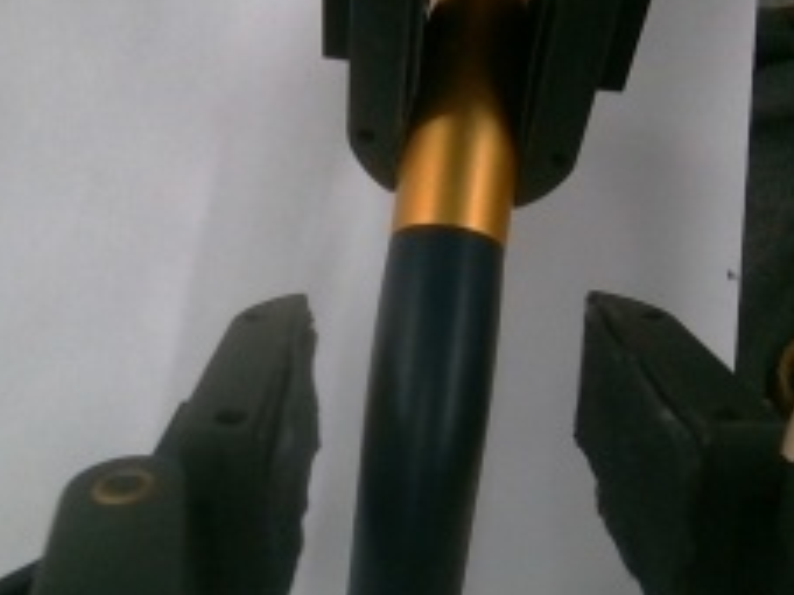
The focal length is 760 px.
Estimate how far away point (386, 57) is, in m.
0.105
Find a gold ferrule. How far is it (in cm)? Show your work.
Pixel: (459, 159)
Edge pixels: (421, 88), (511, 97)
Size in the image = √((511 − 421)² + (97 − 88)²) = 90 px
Physical size ≈ 1.3 cm
Distance from the camera = focal length × physical size / size in the image = 760 × 1.3 / 90 = 11.0 cm
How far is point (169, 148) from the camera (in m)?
0.167
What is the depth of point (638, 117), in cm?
18.5
